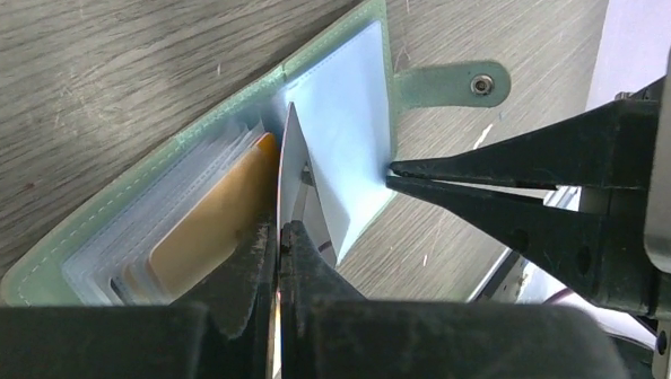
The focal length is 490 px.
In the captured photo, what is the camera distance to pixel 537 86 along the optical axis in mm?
396

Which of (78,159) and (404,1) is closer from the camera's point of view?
(78,159)

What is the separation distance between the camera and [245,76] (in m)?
0.150

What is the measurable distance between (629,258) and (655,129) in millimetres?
32

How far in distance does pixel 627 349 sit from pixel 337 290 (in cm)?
36.4

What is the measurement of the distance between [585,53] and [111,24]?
489 mm

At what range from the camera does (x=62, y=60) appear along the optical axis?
0.104m

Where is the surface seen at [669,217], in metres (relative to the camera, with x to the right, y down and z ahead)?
(0.051, 0.004, 0.081)

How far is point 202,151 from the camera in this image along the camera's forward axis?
0.451 feet

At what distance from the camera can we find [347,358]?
1.27 inches

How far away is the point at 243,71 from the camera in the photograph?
149 mm

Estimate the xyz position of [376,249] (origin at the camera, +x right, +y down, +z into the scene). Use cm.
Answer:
(2.1, 3.1, 26.1)

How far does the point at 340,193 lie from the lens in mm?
199

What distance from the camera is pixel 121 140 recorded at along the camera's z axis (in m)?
0.123

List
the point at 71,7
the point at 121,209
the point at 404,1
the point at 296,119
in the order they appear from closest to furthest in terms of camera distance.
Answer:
the point at 71,7
the point at 121,209
the point at 296,119
the point at 404,1

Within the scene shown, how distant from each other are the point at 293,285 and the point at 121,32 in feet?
0.248

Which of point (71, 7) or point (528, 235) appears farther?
point (528, 235)

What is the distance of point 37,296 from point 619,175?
147 mm

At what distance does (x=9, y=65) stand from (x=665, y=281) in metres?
0.155

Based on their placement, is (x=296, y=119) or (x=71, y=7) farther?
(x=296, y=119)

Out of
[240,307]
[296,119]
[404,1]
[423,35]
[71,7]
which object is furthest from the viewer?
[423,35]

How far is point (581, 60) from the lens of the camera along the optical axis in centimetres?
48.3

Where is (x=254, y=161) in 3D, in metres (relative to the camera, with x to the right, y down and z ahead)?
(-0.024, -0.008, 0.141)
